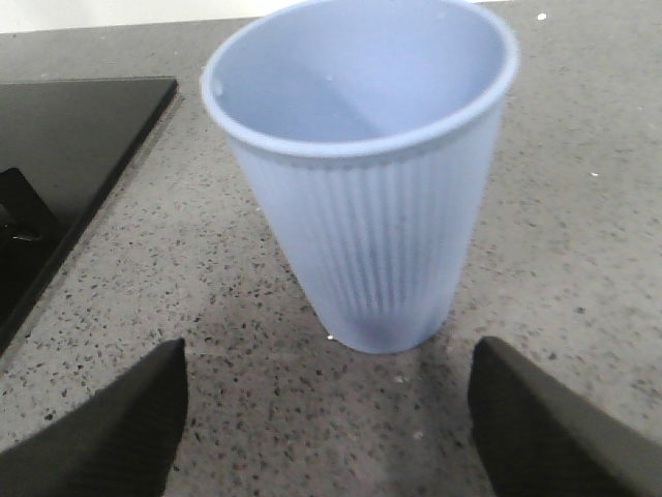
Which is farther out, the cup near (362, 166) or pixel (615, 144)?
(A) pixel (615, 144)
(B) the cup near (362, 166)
(A)
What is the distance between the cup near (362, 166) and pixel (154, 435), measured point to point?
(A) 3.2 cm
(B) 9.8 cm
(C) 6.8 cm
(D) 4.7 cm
(C)
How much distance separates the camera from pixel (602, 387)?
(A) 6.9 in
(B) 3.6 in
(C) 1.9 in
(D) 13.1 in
(A)
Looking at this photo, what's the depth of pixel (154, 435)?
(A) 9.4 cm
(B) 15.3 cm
(A)
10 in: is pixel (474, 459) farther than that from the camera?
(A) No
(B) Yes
(A)
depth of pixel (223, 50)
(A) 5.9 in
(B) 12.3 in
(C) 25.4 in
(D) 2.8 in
(A)
